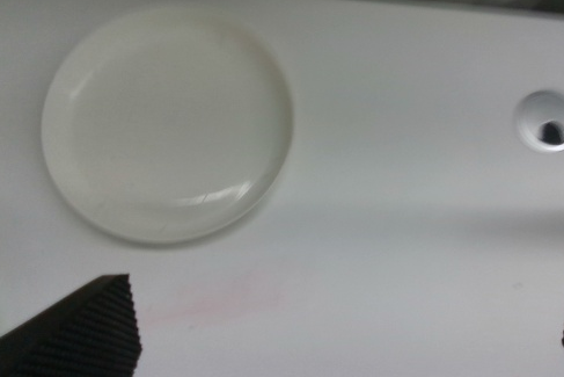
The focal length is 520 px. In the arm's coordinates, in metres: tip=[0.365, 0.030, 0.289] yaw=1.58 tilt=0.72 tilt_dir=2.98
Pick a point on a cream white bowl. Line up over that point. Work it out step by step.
Cream white bowl: at (169, 122)
Going straight down, the gripper lands at: (284, 350)
Offset right in the picture ~ -0.098 m
Offset up in the picture ~ 0.170 m
Picture right, in the arm's axes = (cos(yaw), sin(yaw)) = (cos(1.58), sin(1.58)) = (-0.009, 1.000)
Picture up, in the arm's axes = (-sin(yaw), cos(yaw)) = (-1.000, -0.009)
Move = offset right * picture right + offset up * picture up = -0.098 * (-0.009, 1.000) + 0.170 * (-1.000, -0.009) = (-0.169, -0.100) m
Target = tip + move = (0.365, 0.030) + (-0.169, -0.100) = (0.196, -0.070) m
Length of the move = sqrt((-0.169)**2 + (-0.100)**2) = 0.196 m
Lined up already (within 0.02 m)? 0.196 >= 0.02, so no
